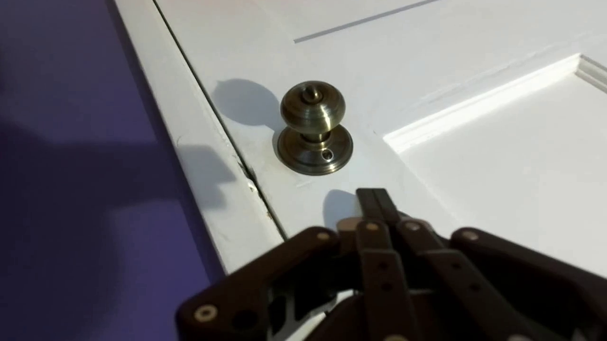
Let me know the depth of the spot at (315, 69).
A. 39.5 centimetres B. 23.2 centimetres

A

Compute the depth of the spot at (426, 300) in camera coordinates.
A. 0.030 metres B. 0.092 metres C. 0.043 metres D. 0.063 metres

B

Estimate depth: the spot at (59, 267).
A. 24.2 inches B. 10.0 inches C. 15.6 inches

B

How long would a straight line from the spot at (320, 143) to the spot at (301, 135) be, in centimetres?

1.9 centimetres

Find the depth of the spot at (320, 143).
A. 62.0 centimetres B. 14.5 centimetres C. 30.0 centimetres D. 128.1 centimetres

C

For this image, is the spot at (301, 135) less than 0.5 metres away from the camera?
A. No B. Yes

B

